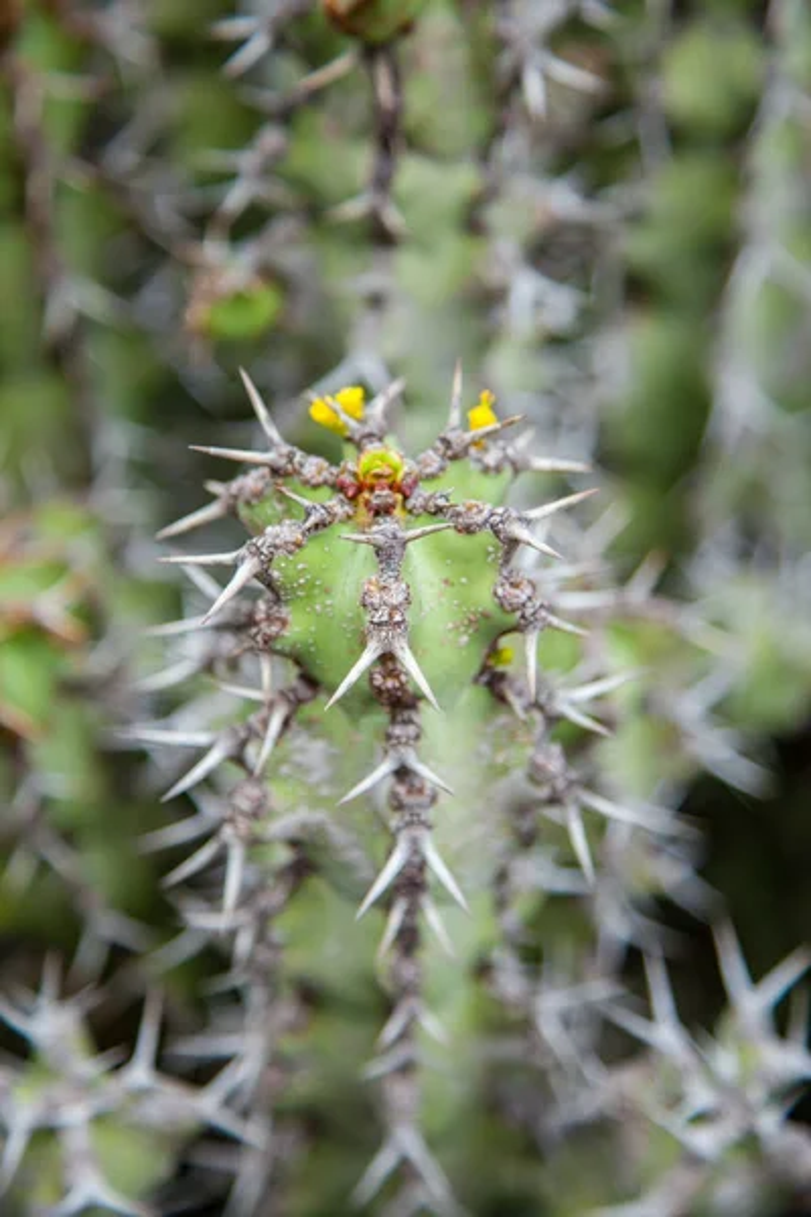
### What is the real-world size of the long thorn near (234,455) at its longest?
About 1.1 centimetres

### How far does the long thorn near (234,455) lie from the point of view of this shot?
About 27.0 centimetres

